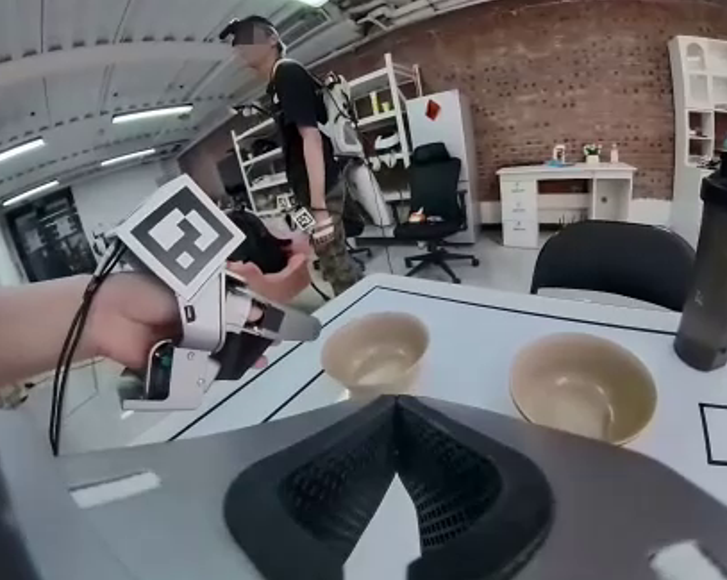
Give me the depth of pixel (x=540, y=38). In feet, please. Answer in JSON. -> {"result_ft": 5.2}
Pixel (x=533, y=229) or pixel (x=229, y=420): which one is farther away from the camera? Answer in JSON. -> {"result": "pixel (x=533, y=229)"}
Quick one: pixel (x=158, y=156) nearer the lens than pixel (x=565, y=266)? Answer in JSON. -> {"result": false}
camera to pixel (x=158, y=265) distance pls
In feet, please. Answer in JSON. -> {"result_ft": 0.5}
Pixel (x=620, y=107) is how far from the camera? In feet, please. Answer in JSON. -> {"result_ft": 4.9}
